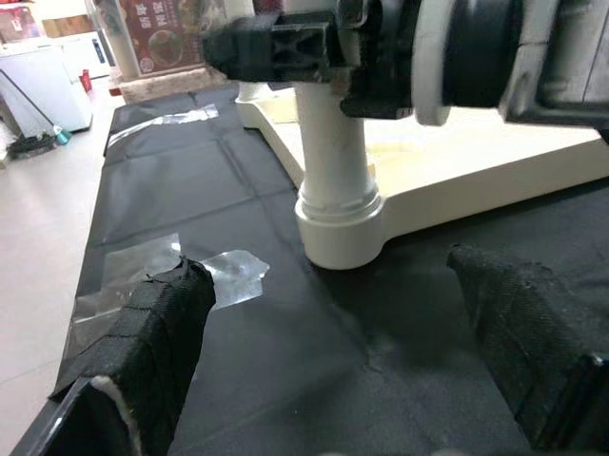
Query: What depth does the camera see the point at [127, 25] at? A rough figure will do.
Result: Estimated at 96 cm.
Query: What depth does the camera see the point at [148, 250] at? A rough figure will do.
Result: Estimated at 31 cm.
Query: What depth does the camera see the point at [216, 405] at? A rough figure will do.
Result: Estimated at 18 cm.
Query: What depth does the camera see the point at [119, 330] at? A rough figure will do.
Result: Estimated at 7 cm.
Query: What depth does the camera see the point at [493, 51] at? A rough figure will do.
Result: Estimated at 12 cm.
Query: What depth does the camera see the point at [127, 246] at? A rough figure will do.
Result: Estimated at 32 cm.
